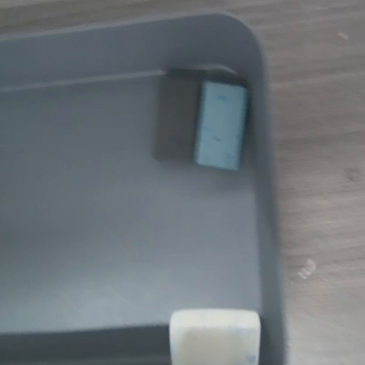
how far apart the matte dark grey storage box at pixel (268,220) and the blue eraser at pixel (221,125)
Looks like 5.8 cm.
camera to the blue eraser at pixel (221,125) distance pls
That's 17.9 cm.
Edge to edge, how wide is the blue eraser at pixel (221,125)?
2.7 cm wide.
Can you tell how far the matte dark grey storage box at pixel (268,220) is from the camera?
It's roughly 18.3 cm from the lens.
